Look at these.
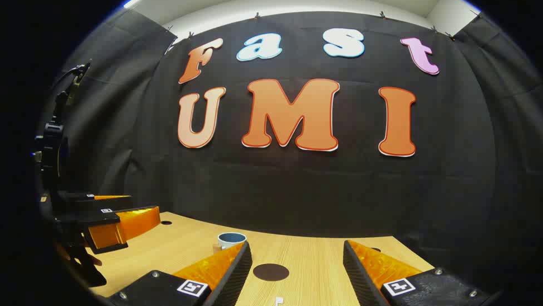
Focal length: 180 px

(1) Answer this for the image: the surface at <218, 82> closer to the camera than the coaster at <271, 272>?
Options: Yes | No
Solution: No
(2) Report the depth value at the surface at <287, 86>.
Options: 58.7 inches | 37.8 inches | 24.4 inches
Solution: 24.4 inches
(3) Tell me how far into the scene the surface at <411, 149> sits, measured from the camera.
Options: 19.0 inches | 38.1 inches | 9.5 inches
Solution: 19.0 inches
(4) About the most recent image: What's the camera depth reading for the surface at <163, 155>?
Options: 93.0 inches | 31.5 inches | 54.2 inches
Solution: 31.5 inches
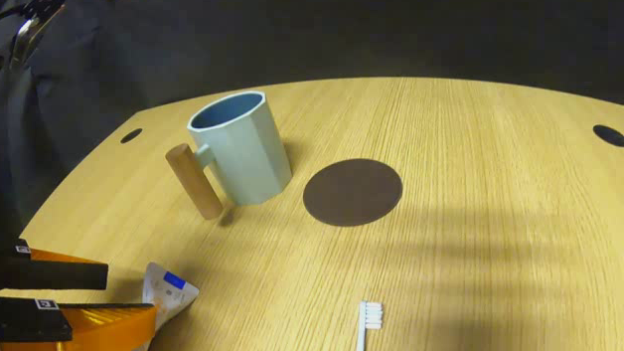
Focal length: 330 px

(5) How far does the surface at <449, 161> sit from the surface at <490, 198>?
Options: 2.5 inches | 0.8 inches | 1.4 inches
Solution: 2.5 inches
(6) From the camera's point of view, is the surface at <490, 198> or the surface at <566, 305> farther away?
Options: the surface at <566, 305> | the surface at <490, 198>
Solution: the surface at <490, 198>
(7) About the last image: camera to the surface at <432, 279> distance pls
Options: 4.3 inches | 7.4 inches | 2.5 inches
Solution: 7.4 inches
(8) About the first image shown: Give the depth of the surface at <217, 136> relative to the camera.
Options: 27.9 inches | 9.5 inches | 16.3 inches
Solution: 27.9 inches
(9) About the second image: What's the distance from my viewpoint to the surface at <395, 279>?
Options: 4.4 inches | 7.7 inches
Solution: 7.7 inches
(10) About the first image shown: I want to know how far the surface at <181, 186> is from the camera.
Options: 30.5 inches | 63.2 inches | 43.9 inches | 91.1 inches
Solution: 30.5 inches
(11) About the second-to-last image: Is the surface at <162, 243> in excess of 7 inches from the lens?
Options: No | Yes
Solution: Yes
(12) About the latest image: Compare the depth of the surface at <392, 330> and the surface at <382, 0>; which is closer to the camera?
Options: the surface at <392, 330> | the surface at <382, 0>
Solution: the surface at <392, 330>
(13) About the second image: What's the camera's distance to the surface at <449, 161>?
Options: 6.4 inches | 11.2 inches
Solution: 11.2 inches
